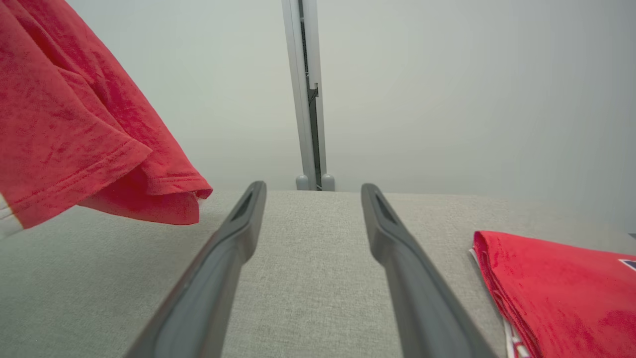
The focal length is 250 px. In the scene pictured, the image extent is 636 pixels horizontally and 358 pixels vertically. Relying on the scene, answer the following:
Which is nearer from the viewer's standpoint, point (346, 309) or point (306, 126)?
point (346, 309)

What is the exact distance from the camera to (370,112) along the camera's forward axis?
2.030 ft

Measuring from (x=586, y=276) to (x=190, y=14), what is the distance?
0.799 m

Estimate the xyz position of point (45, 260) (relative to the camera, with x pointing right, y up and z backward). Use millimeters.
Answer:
(-369, -116, -316)

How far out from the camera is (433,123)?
0.606 m

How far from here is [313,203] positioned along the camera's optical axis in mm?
396

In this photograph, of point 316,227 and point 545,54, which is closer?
point 316,227

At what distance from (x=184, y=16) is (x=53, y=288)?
1.936 feet

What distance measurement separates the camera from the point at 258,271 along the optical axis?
270mm

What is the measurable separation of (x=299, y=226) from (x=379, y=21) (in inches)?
18.71

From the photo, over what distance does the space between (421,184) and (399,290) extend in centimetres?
68.1

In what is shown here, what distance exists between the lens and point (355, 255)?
0.921ft

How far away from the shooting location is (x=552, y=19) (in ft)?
1.542

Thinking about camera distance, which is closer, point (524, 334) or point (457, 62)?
point (524, 334)

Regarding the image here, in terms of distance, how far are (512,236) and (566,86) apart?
51.6 cm

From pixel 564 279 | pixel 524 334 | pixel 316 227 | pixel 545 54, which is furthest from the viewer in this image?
pixel 545 54

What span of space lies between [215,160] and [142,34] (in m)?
0.367

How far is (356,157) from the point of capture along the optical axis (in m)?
0.686

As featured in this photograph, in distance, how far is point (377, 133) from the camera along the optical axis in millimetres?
641

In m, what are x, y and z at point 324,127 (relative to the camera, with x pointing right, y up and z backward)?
(0.022, 0.130, -0.660)

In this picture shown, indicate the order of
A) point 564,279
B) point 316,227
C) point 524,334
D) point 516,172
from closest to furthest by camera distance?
point 524,334 → point 564,279 → point 316,227 → point 516,172

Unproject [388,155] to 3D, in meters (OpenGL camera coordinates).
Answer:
(0.198, 0.056, -0.666)

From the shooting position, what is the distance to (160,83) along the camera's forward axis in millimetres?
656
